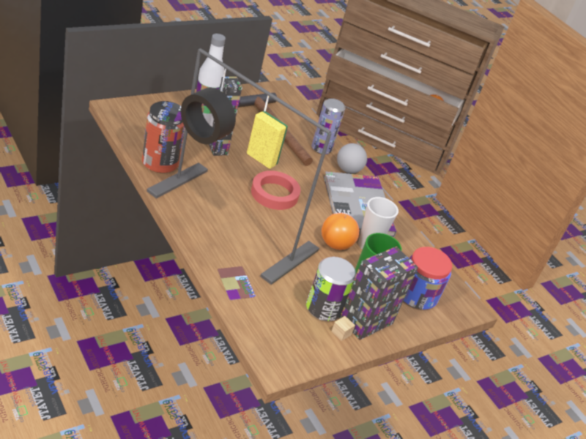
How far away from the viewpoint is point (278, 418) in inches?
91.23

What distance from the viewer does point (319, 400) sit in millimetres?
2396

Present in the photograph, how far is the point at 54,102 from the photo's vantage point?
2633 millimetres

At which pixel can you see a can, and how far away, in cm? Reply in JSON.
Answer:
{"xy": [330, 288], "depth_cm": 153.8}

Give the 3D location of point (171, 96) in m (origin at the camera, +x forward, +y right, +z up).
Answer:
(2.069, -0.307, 0.308)

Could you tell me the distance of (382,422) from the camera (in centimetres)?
238.6

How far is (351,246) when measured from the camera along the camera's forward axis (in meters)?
1.784

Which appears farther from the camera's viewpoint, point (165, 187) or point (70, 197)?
point (70, 197)

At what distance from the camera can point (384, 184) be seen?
328.6 cm

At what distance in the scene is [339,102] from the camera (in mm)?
1965

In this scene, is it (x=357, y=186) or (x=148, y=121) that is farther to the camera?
(x=357, y=186)

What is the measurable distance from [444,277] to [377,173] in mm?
1728

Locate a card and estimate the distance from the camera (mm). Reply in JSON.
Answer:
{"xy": [236, 283], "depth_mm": 1621}

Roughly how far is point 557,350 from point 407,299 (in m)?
1.314

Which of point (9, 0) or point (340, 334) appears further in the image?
point (9, 0)

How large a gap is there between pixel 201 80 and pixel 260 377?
785 mm

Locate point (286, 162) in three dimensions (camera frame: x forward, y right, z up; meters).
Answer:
(1.967, -0.015, 0.137)

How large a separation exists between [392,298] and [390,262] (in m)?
0.073

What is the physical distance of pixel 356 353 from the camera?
5.092 feet
